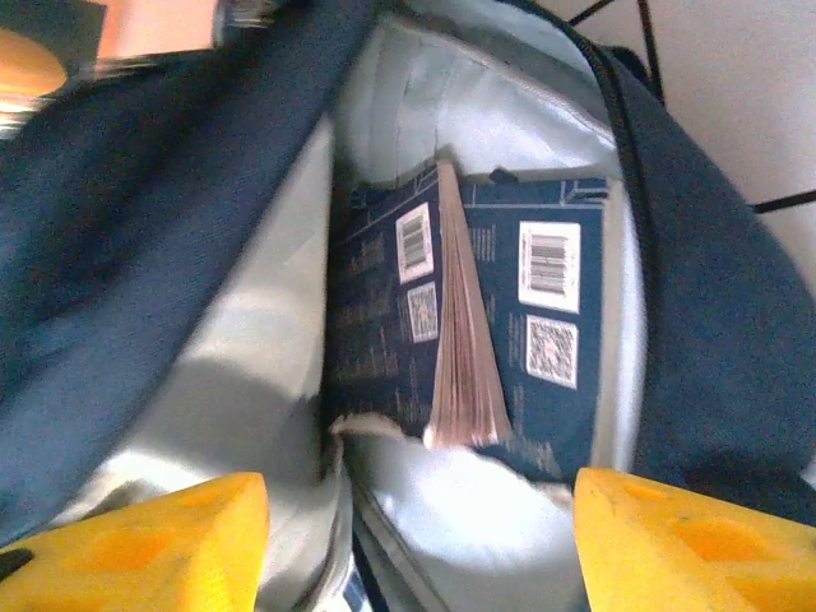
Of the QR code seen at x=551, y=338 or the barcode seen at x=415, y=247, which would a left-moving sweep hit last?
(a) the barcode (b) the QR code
(a) the barcode
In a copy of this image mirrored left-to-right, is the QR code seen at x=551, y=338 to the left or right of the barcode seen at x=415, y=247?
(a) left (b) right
(a) left
